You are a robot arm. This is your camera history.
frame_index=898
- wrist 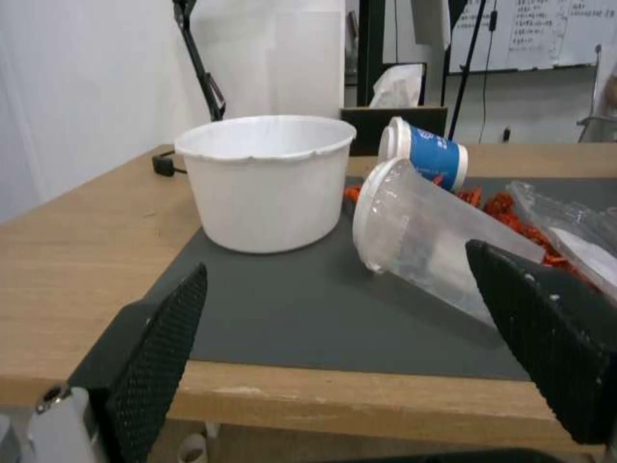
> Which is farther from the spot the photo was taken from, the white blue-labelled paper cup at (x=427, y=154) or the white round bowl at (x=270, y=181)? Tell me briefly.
The more distant is the white blue-labelled paper cup.
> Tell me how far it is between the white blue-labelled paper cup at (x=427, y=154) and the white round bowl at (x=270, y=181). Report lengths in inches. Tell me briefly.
Just about 10.3 inches.
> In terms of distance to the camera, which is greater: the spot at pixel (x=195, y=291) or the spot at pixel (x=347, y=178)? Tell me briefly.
The spot at pixel (x=347, y=178) is further.
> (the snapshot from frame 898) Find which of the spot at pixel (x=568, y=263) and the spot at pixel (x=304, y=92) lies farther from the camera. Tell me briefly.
I'd go with the spot at pixel (x=304, y=92).
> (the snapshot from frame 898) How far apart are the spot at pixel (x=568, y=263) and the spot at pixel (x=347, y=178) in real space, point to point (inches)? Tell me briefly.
It comes to 13.8 inches.
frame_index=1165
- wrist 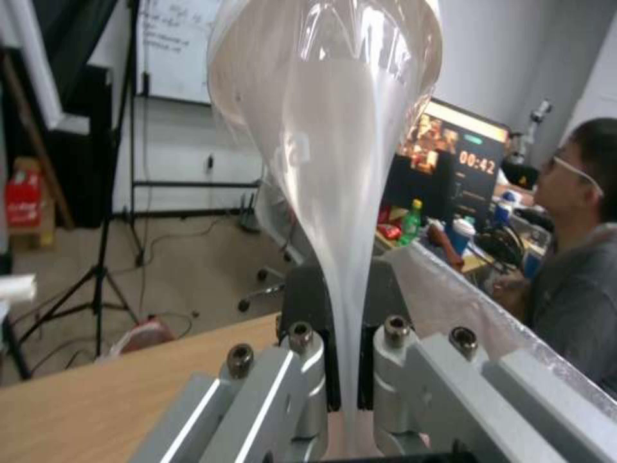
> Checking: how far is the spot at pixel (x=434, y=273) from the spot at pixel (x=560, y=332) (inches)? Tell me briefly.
Best guess: 23.9 inches.
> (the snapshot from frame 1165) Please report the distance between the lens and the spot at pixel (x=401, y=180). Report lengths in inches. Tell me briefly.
Looks like 52.6 inches.
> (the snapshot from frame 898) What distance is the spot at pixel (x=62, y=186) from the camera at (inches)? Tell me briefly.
I'd estimate 36.5 inches.
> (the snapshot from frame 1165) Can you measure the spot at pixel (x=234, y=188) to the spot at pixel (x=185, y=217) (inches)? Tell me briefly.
I'd say 18.1 inches.
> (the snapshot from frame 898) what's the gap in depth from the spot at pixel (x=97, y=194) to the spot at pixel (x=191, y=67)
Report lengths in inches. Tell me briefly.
The spot at pixel (x=191, y=67) is farther by 9.1 inches.
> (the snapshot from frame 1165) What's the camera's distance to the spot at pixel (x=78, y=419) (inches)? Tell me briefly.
Approximately 17.7 inches.
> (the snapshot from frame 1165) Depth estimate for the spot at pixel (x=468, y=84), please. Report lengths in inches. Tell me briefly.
About 137.6 inches from the camera.
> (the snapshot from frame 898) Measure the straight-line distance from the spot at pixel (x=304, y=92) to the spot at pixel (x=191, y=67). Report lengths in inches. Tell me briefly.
Just about 11.8 inches.
